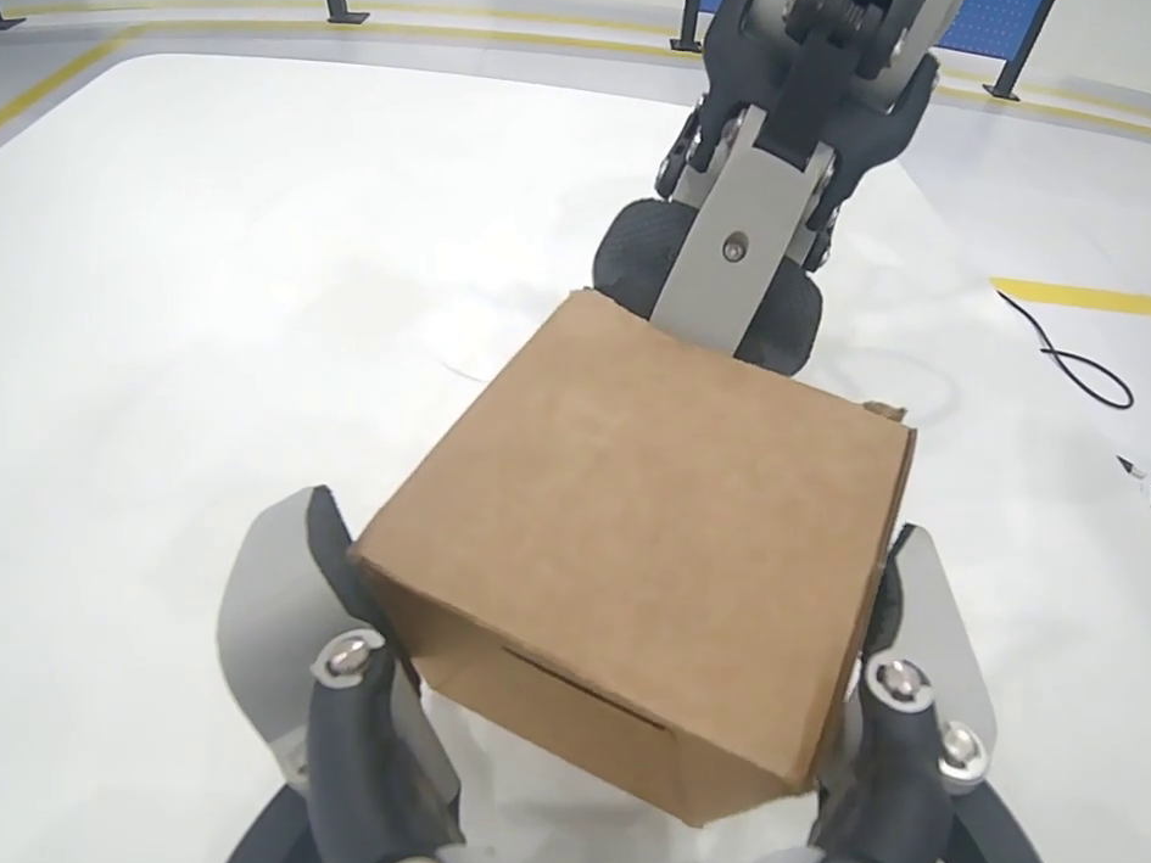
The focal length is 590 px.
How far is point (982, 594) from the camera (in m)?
0.207
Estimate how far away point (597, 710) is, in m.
0.090
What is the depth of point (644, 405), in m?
0.115
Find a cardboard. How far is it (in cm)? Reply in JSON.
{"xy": [637, 559], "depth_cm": 9.4}
